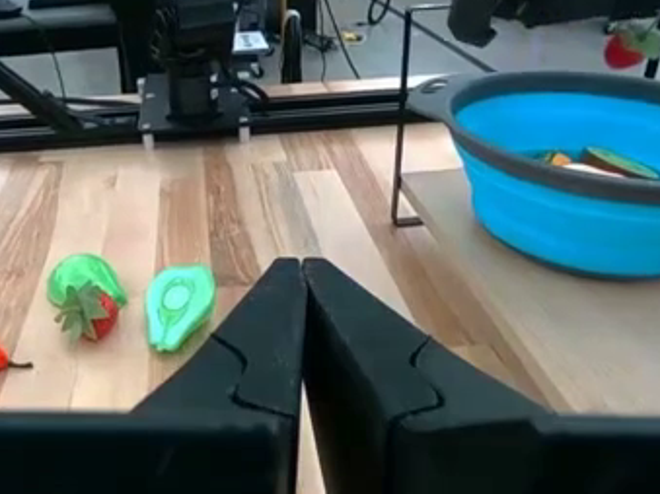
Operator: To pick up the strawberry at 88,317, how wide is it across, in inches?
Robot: Approx. 1.3 in
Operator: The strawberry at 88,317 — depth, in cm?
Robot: Approx. 40.4 cm
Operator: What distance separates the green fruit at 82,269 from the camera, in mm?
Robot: Approx. 447 mm
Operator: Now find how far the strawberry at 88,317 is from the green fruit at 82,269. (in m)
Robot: Approx. 0.052 m
